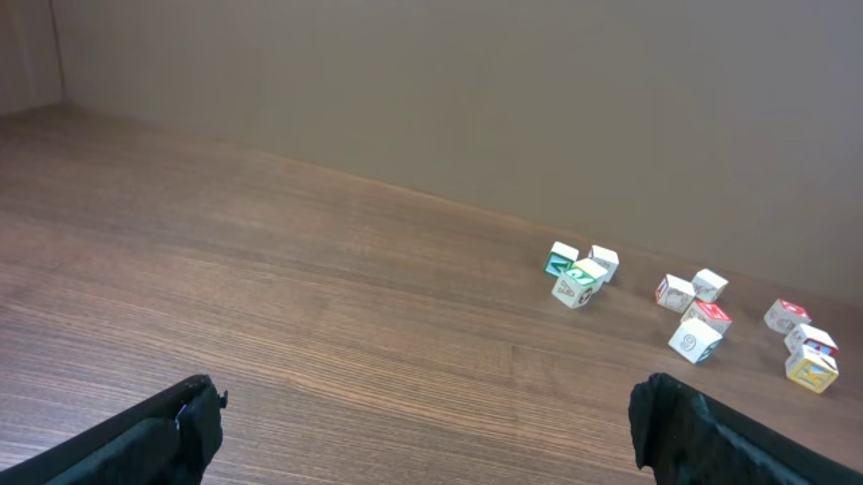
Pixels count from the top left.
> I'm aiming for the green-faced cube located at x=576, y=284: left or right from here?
right
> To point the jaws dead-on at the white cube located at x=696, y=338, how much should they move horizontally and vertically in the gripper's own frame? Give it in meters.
right: 0.255 meters; down: 0.194 meters
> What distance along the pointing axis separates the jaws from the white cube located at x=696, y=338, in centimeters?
around 26.5 centimeters
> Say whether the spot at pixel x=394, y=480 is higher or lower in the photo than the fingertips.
lower
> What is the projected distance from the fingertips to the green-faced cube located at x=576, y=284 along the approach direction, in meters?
around 0.315 meters
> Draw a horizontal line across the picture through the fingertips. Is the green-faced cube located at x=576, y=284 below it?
no
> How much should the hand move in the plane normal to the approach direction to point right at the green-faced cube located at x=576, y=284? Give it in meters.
right: 0.149 meters; down: 0.164 meters
